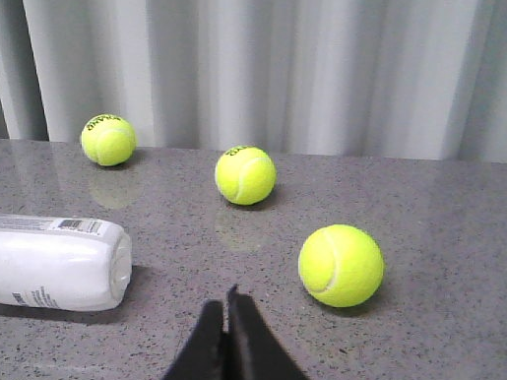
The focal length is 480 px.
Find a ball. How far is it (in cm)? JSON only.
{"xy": [340, 261], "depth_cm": 36.6}
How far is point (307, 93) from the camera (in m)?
0.653
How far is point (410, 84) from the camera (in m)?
0.627
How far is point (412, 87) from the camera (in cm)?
62.8
